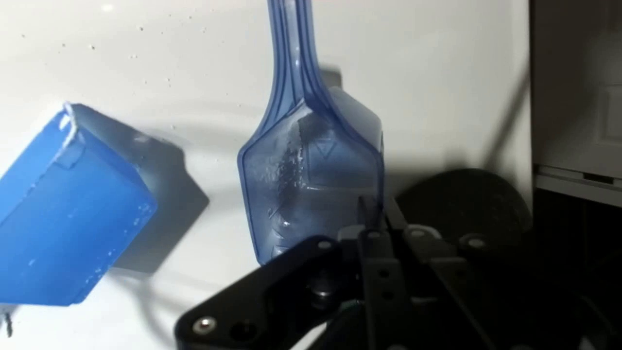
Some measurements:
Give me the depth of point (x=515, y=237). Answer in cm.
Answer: That's 33.0 cm.
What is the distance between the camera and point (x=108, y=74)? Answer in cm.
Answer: It's 17.4 cm away.
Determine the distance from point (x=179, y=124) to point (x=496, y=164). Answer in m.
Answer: The distance is about 0.268 m.
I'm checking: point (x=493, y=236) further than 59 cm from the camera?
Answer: No.
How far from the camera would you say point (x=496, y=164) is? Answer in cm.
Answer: 31.9 cm, roughly.
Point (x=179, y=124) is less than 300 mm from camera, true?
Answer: Yes.
